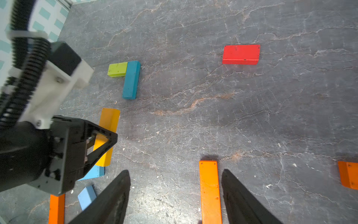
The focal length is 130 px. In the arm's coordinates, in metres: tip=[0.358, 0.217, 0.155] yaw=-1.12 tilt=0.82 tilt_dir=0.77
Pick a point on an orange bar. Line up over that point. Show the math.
Orange bar: at (209, 191)
Going straight down, the gripper lands at: (200, 164)
Gap right in the image ≈ 0.013 m
Gap up in the image ≈ -0.037 m
Image right, in the arm's axes = (cos(yaw), sin(yaw)) = (cos(-1.12), sin(-1.12)) = (0.436, -0.900)
Image up, in the arm's axes = (-sin(yaw), cos(yaw)) = (0.900, 0.436)
Move = gap right × image right + gap up × image up = 0.013 × (0.436, -0.900) + (-0.037) × (0.900, 0.436) = (-0.028, -0.028) m
Target = tip + move = (0.358, 0.217) + (-0.028, -0.028) = (0.330, 0.189) m
Distance to move = √((-0.028)² + (-0.028)²) = 0.040 m
Already lined up (within 0.02 m)? 0.040 ≥ 0.02, so no
